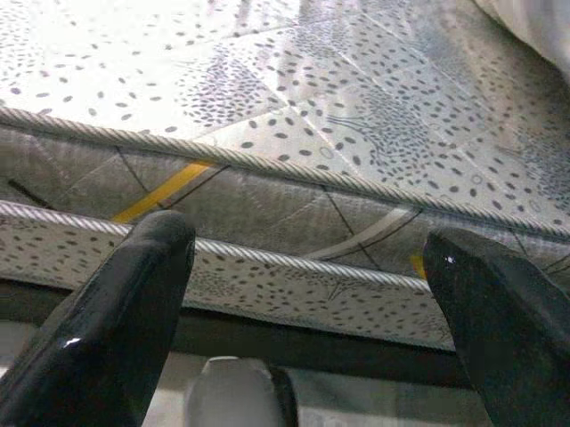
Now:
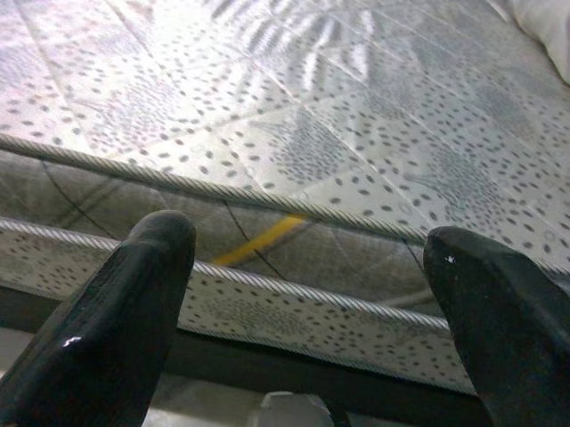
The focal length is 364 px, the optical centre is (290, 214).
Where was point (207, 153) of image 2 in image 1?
[98, 93]
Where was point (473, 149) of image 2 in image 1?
[406, 92]
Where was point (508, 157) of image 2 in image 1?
[443, 100]
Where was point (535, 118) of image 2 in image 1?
[474, 62]
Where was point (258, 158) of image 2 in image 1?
[160, 99]
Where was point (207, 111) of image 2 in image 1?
[103, 45]
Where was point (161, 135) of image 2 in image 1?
[40, 71]
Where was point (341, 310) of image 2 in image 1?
[264, 266]
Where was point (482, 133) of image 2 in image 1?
[417, 76]
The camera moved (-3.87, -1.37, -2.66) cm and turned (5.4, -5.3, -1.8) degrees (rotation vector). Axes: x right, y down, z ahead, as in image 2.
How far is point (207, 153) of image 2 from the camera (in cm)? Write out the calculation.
Same point in image 1: (98, 93)
Lens distortion: small
With the camera's turn undone = (98, 93) rotated by (-5.4, 5.3, 1.8) degrees = (147, 129)
Shift in x = 147 − 207 = -60 px
Pixels from centre = 147 − 290 = -143 px
Depth = (focal length × move right − pixels from centre × move ahead) / shift = (364 × (-3.87) − (-143) × (-2.66)) / (-60) = (-1408.68 − 380.38) / (-60) = -1789.06 / (-60) = 29.8 cm
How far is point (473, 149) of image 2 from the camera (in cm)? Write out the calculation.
Same point in image 1: (406, 92)
Lens distortion: small
With the camera's turn undone = (406, 92) rotated by (-5.4, 5.3, 1.8) degrees = (444, 130)
Shift in x = 444 − 473 = -29 px
Pixels from centre = 444 − 290 = 154 px
Depth = (focal length × move right − pixels from centre × move ahead) / shift = (364 × (-3.87) − 154 × (-2.66)) / (-29) = (-1408.68 − (-409.64)) / (-29) = -999.04 / (-29) = 34.4 cm
